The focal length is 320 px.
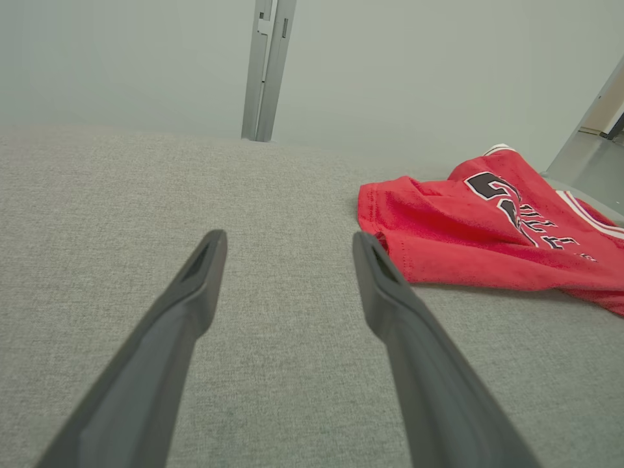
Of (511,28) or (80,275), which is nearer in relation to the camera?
(80,275)

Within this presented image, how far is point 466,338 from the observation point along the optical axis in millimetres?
229

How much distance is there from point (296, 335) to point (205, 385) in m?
0.059

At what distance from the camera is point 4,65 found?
0.503m

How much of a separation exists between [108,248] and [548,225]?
17.95 inches

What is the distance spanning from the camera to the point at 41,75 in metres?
0.531

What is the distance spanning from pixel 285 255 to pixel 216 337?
84 millimetres

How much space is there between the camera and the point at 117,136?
0.346 m

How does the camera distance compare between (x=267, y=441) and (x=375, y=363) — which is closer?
(x=267, y=441)

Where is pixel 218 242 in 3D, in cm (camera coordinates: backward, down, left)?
(-9.4, 0.2, 2.8)

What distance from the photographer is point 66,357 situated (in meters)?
0.150

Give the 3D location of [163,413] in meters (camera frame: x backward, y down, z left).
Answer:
(-0.062, 0.036, 0.030)

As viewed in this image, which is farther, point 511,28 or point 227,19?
point 511,28

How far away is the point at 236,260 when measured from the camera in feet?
0.746

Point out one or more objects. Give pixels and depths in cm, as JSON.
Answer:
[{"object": "jersey", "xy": [487, 228], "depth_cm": 29.8}]

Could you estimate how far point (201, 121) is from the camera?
68.0 centimetres

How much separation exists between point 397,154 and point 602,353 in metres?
0.703

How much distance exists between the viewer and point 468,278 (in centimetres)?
25.8
